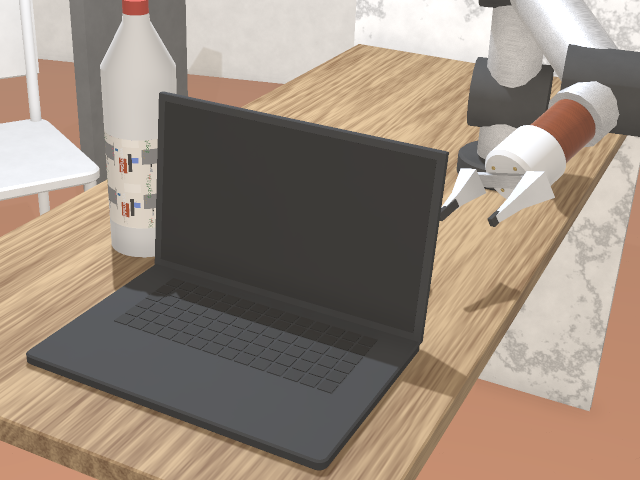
So is the laptop at 268,281 further from the camera than 50 cm, would you say? True or false?
Answer:
true
Need depth of the bottle at 134,126 from the camera.
Answer:
112.2 cm
Is the spot at 375,214 nearer than 50 cm to the camera or not? True or false?
Answer:
false
How long would a straight line from the spot at 455,225 to the spot at 575,428 be?
Answer:
105.4 cm
depth from camera for the spot at 563,412
Answer:
223.8 cm
